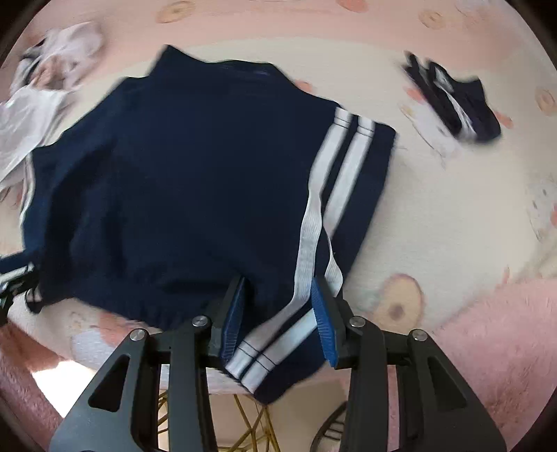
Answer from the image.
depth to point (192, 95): 14cm
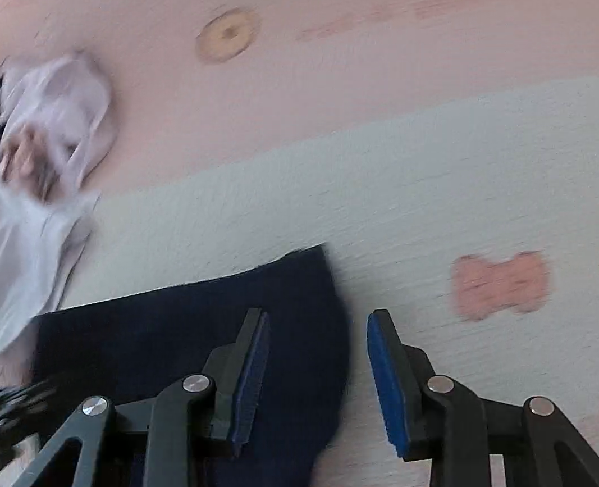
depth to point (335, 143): 24cm
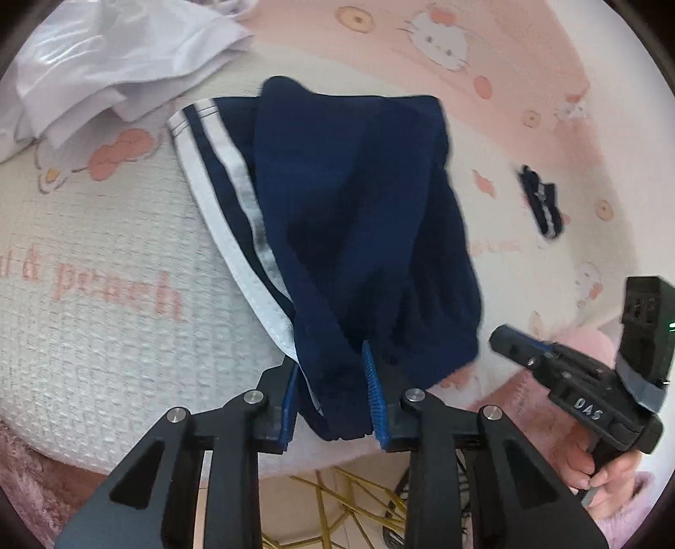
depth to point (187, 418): 6cm
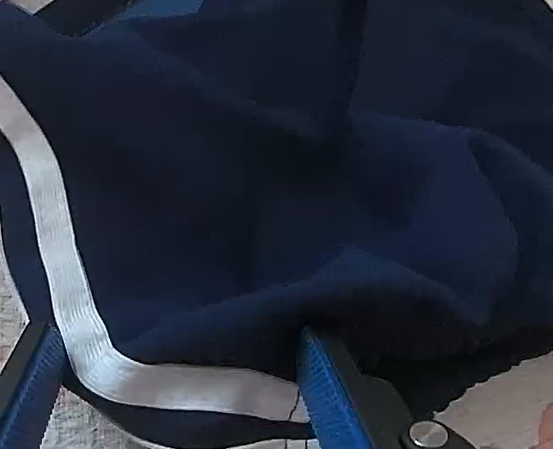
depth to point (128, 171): 13cm
